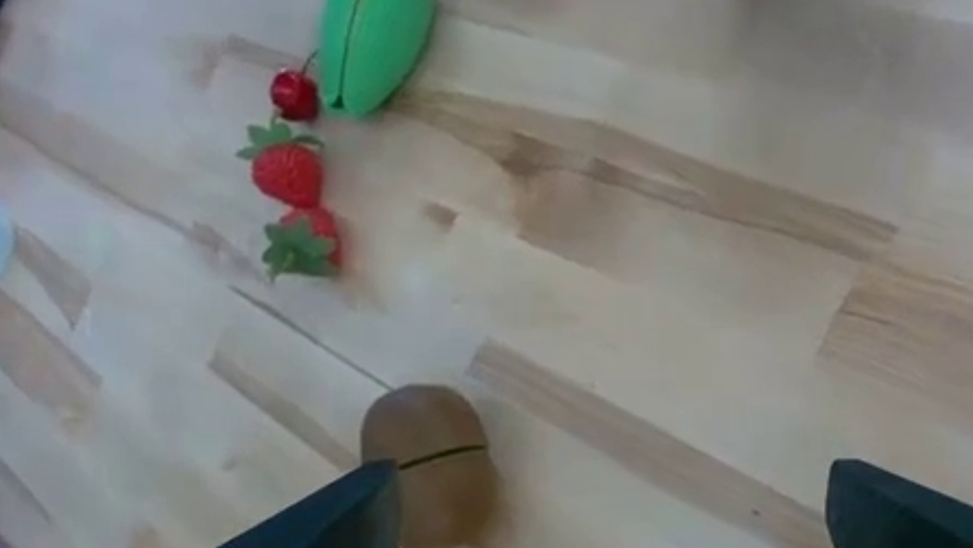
more distant of the kiwi-like ball at pixel <424, 429> / the red ball at pixel <293, 86> - The red ball.
the strawberry at pixel <282, 153> physical width - 4cm.
the strawberry at pixel <282, 153> depth from viewpoint - 35cm.
